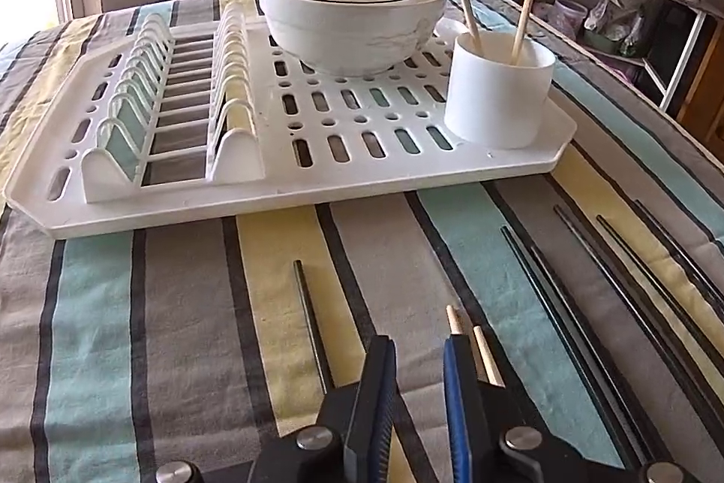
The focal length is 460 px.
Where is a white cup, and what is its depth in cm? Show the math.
Location: (501, 98)
Endpoints: (450, 83), (547, 97)
Size in the image = sqrt((547 - 450)**2 + (97 - 83)**2) = 98 px
True size ~ 6.4 cm
Distance = focal length * true size / size in the image = 460 * 6.4 / 98 = 30.0 cm
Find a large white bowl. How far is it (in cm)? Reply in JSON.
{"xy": [355, 16], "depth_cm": 29.0}
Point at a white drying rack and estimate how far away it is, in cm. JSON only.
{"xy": [355, 162], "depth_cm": 27.3}
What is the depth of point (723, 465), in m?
0.169
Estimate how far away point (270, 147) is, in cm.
27.4
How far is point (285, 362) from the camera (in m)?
0.182
